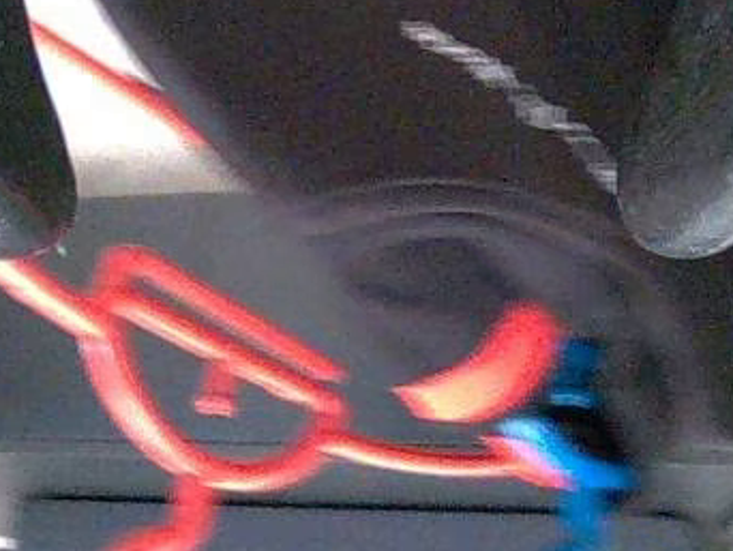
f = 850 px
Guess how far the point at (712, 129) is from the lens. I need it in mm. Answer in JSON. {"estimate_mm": 81}
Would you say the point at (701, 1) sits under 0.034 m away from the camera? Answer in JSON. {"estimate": false}
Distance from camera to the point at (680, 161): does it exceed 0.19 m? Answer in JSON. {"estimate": false}
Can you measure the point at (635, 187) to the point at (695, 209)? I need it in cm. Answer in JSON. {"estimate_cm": 1.4}
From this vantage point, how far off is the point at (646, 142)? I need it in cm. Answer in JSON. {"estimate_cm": 9.8}
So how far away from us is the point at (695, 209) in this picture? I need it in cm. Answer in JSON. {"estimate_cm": 8.8}
